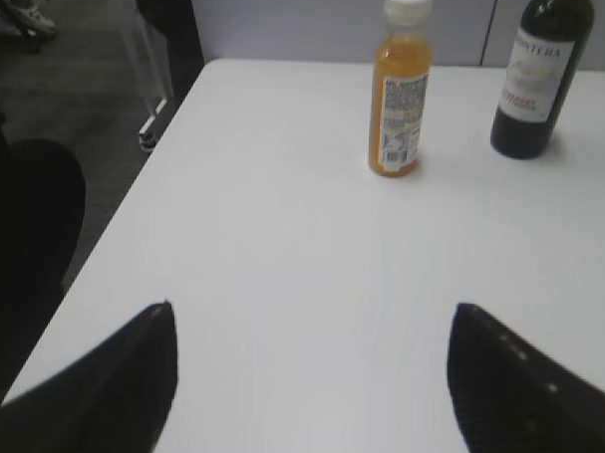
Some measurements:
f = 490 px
The distance from the camera to the surface at 141,208 is 504 mm.
The distance from the camera to the surface at 151,166 is 551 mm.
The distance from the camera to the surface at 359,399 is 362 mm.
The distance from the camera to the surface at 229,174 is 537 mm.
The distance from the camera to the surface at 601,290 is 416 mm.
The distance from the camera to the surface at 25,89 is 1982 mm.
